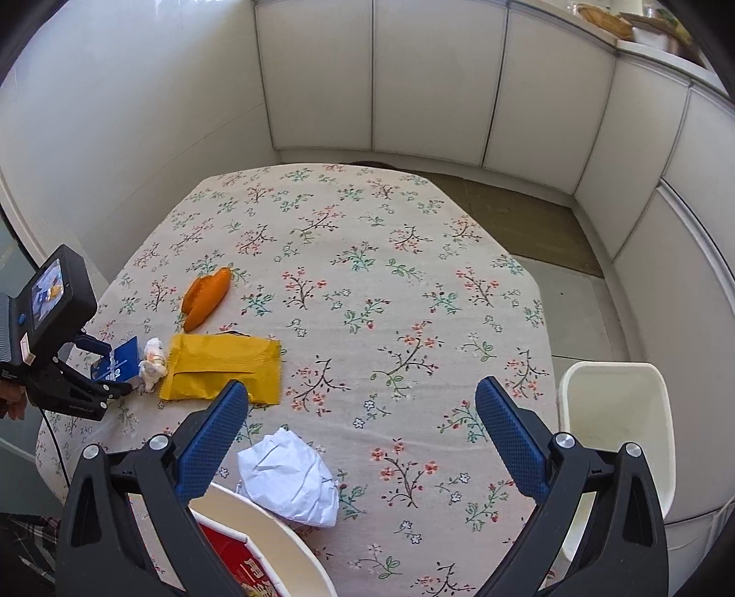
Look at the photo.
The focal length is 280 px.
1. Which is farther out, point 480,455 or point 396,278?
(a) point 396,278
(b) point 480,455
a
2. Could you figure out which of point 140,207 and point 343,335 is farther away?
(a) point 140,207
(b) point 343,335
a
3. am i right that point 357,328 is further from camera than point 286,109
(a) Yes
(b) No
b
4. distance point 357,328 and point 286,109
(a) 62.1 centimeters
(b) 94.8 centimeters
b
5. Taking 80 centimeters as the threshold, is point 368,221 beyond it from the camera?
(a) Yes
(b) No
b
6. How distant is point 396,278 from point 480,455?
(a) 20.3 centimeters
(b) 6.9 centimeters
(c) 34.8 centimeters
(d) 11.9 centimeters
a
